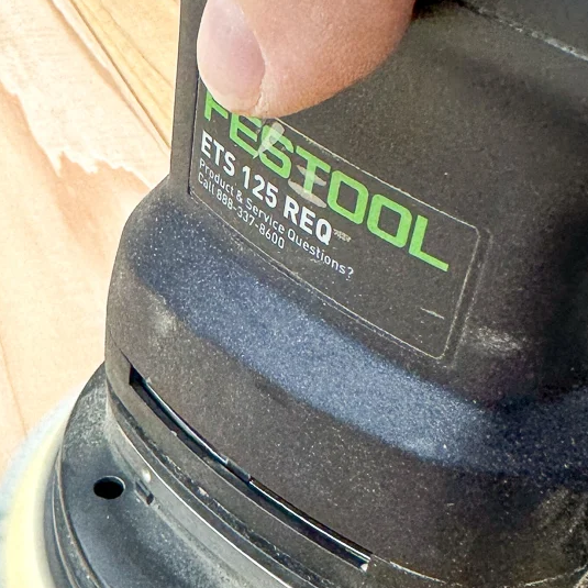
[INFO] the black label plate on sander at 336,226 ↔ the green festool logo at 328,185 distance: 0.007 m
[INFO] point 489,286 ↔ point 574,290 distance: 0.012 m
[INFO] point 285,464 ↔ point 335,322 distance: 0.026 m
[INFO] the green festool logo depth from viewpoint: 0.293 m
